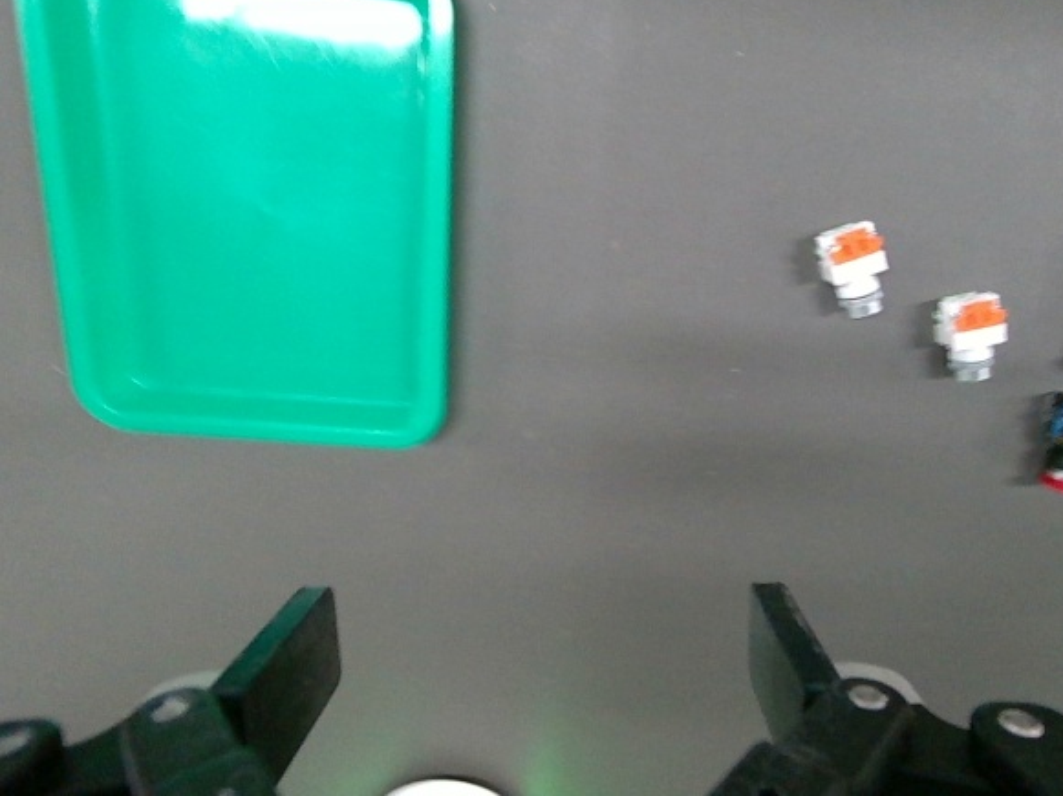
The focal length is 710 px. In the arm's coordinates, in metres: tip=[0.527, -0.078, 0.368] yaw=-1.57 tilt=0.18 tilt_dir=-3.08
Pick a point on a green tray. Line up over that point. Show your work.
Green tray: pixel (240, 191)
Where the gripper would land: (570, 316)
Error right in the picture ≈ -0.229 m
Error up in the picture ≈ 0.095 m
Picture right, in the arm's axes = (cos(yaw), sin(yaw)) = (cos(-1.57), sin(-1.57)) = (0.001, -1.000)
Picture up, in the arm's axes = (-sin(yaw), cos(yaw)) = (1.000, 0.001)
Move = error right × picture right + error up × picture up = -0.229 × (0.001, -1.000) + 0.095 × (1.000, 0.001) = (0.095, 0.229) m
Goal = tip + move = (0.527, -0.078) + (0.095, 0.229) = (0.622, 0.151) m
Distance to move = √(0.095² + 0.229²) = 0.248 m
Already lined up (within 0.02 m)? 0.248 ≥ 0.02, so no
